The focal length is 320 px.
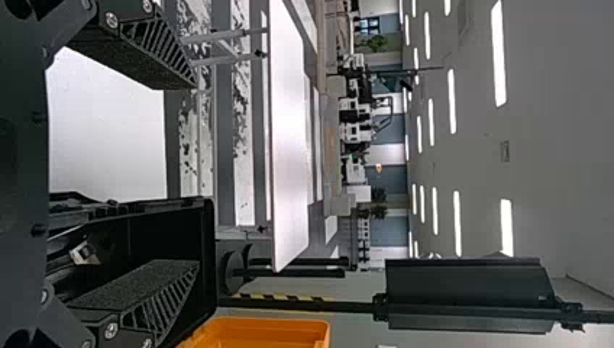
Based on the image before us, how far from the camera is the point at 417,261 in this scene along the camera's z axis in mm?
1547

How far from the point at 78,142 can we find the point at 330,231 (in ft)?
22.98

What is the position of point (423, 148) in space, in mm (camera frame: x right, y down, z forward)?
(3042, -655, 8568)

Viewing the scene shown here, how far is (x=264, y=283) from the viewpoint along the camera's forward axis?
8.431 ft

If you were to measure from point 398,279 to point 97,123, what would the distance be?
1.42 m

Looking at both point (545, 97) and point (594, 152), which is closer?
point (594, 152)

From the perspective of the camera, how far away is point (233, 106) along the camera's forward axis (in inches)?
102.24

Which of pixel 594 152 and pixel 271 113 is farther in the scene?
pixel 594 152

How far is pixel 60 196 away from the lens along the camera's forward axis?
1.098 feet

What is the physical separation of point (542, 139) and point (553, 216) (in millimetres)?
729

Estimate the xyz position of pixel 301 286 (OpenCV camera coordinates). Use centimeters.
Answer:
(-7.9, 89.2, 246.4)

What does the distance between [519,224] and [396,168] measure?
6.01m

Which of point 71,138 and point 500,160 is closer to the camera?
point 71,138

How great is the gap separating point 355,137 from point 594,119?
6.95 meters

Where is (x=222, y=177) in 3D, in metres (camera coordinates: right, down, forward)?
(-0.666, 0.037, 2.339)

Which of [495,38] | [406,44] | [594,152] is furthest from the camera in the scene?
[406,44]

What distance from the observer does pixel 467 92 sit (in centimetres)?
521.1

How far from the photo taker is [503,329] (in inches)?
54.65

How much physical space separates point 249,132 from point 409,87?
450.6 cm

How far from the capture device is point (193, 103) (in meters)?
2.01

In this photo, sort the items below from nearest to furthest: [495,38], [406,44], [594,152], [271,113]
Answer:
[271,113]
[594,152]
[495,38]
[406,44]

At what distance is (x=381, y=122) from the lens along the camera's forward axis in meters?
9.30

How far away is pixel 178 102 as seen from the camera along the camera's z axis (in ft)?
6.11
